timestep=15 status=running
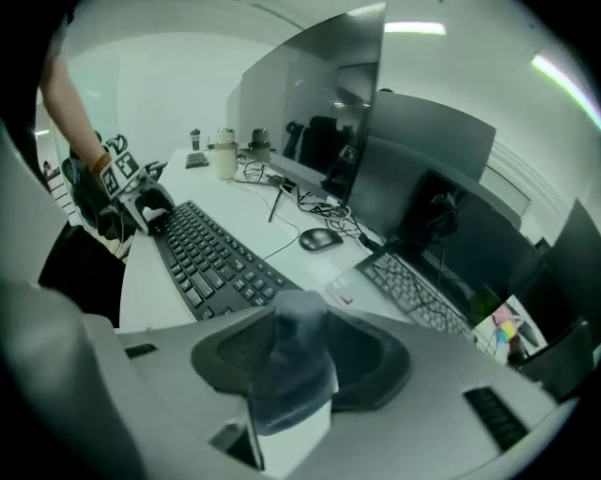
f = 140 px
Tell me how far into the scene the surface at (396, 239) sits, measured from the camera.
~12.8 inches

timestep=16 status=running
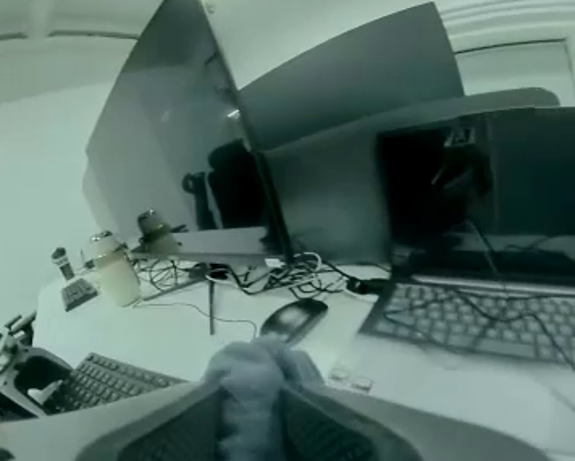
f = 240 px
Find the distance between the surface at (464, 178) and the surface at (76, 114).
~120.8 inches

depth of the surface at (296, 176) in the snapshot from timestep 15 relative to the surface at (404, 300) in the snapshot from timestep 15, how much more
~4.0 inches

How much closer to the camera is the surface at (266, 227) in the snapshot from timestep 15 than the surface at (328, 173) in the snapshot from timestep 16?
3.1 inches

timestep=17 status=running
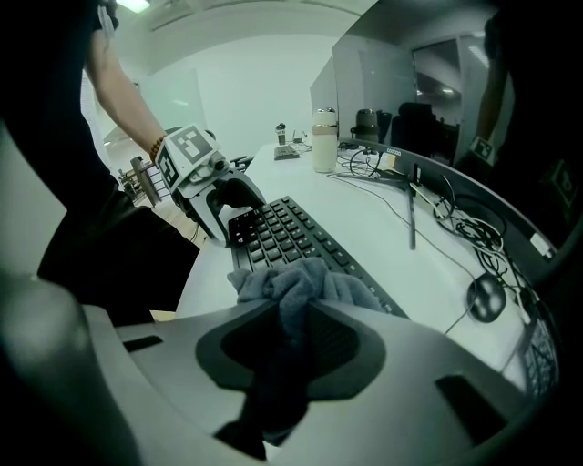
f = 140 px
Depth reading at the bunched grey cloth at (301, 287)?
~4.1 inches

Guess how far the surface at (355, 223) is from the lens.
~9.1 inches

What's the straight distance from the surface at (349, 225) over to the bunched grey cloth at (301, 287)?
~6.5 inches

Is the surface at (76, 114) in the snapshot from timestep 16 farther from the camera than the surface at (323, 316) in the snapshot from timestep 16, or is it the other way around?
the surface at (76, 114) in the snapshot from timestep 16

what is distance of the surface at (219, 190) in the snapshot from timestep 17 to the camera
~9.2 inches

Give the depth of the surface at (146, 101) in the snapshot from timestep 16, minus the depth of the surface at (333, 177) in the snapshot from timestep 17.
-3.8 inches

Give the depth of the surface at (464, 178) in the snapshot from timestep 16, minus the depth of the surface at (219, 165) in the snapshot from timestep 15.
-8.6 inches

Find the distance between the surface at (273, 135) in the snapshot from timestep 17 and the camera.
~74.2 inches

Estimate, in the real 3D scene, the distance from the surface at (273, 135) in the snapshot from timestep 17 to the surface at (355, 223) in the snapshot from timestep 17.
~88.7 inches

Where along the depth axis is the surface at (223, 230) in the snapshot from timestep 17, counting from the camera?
~7.8 inches

